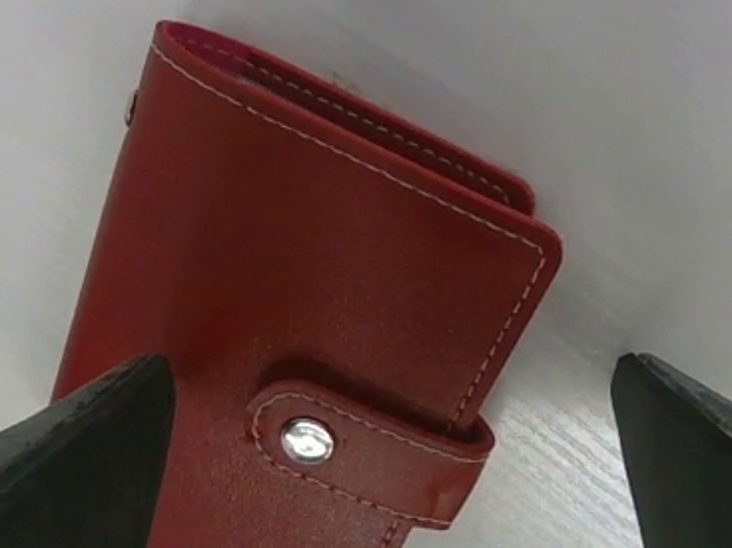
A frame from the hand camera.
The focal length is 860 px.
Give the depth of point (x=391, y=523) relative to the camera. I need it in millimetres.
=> about 163 millimetres
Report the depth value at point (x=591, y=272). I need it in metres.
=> about 0.151 metres
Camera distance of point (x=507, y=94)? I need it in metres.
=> about 0.147 metres
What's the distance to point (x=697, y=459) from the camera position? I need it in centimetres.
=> about 10.6 centimetres
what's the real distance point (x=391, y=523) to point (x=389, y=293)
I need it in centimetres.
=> about 4.7 centimetres
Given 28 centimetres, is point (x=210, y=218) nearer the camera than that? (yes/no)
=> yes
